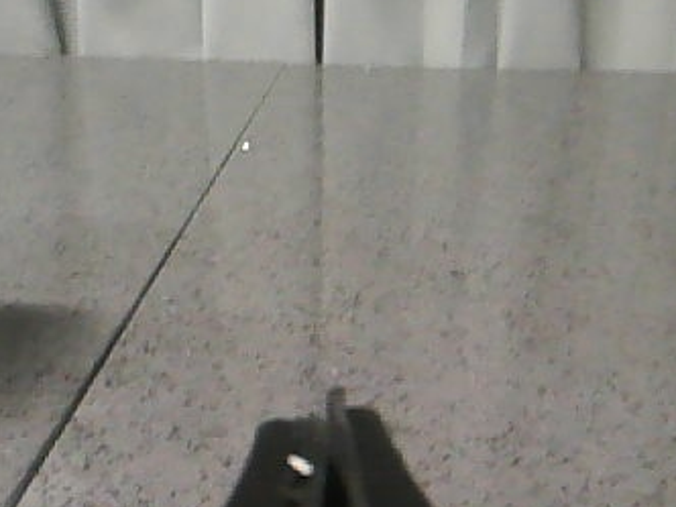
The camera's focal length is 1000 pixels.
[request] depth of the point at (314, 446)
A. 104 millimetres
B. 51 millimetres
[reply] A
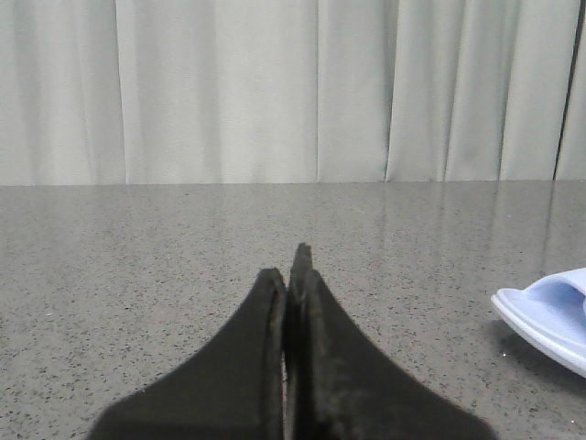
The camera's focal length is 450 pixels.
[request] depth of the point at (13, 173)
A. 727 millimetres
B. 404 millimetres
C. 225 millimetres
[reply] A
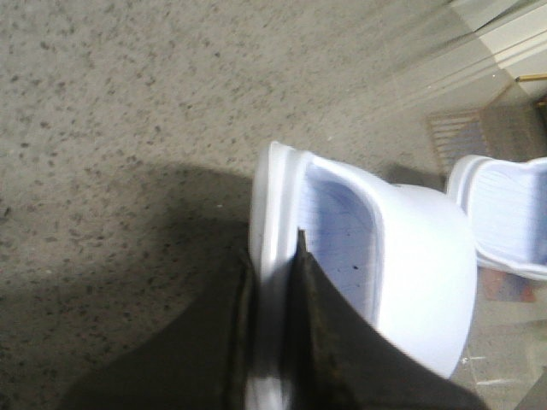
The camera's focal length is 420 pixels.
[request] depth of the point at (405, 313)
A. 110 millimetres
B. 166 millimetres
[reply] B
